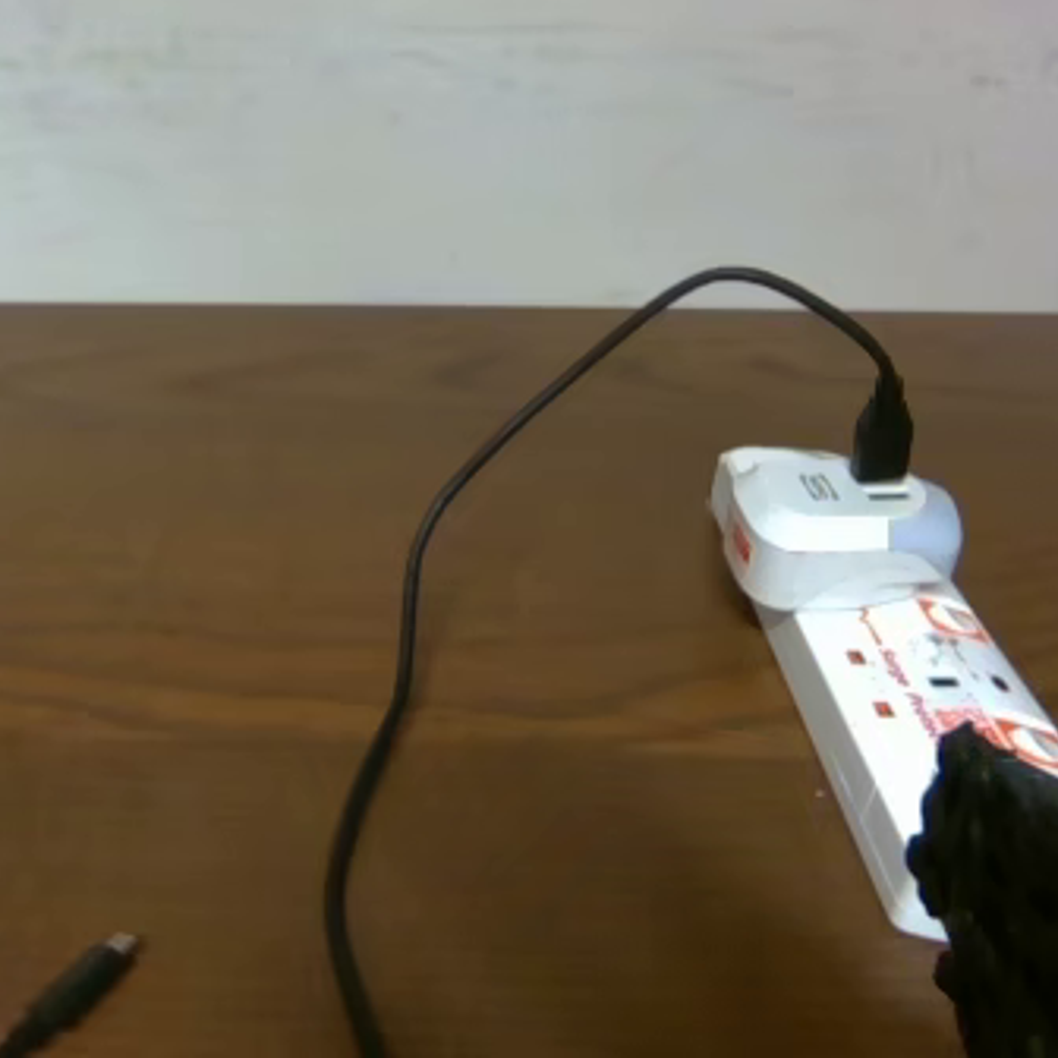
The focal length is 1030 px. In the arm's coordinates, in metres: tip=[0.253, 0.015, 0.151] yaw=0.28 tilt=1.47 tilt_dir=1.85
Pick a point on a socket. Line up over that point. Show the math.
Socket: pixel (892, 665)
Spot straight below the gripper: below the image
Error right in the image ~ 0.150 m
Error up in the image ~ 0.169 m
Image right, in the arm's axes = (cos(yaw), sin(yaw)) = (cos(0.28), sin(0.28)) = (0.961, 0.276)
Image up, in the arm's axes = (-sin(yaw), cos(yaw)) = (-0.276, 0.961)
Move = error right * image right + error up * image up = 0.150 * (0.961, 0.276) + 0.169 * (-0.276, 0.961) = (0.098, 0.204) m
New position = tip + move = (0.253, 0.015) + (0.098, 0.204) = (0.351, 0.219) m
Length of the move = sqrt(0.098**2 + 0.204**2) = 0.226 m
Already lined up (within 0.02 m)? 0.226 >= 0.02, so no
